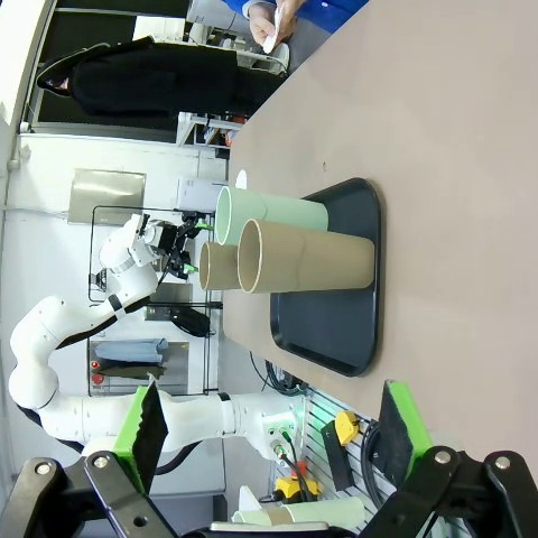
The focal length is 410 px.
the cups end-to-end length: 169 mm
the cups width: 71 mm
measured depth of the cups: 441 mm
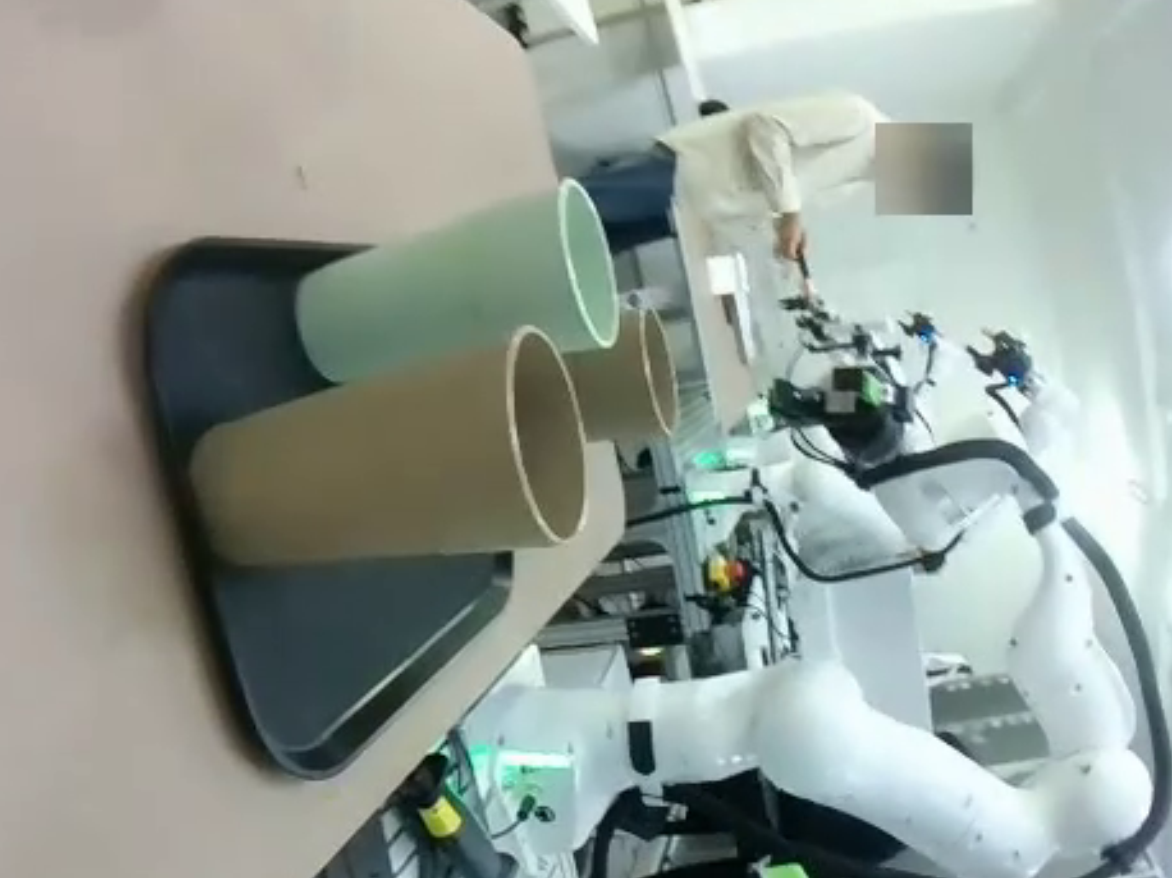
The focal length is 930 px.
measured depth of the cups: 333 mm
